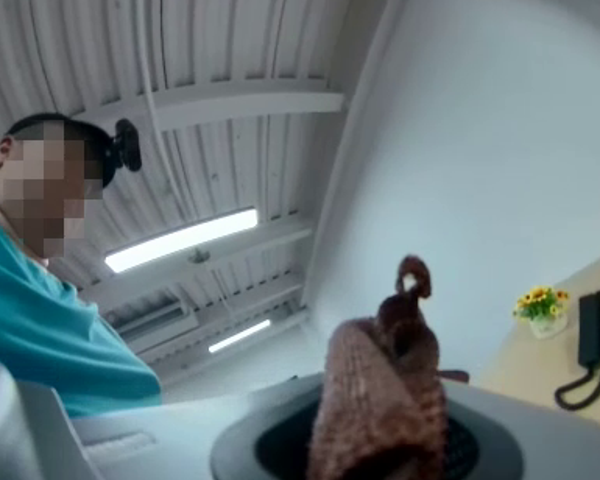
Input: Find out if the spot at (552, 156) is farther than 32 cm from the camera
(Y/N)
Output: Y
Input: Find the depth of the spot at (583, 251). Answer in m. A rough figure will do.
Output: 0.55 m
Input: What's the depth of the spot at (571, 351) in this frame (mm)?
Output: 277 mm
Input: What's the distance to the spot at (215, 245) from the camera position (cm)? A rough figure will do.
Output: 272 cm
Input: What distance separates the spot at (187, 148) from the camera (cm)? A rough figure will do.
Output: 183 cm
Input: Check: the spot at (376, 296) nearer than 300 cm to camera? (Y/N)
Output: Y
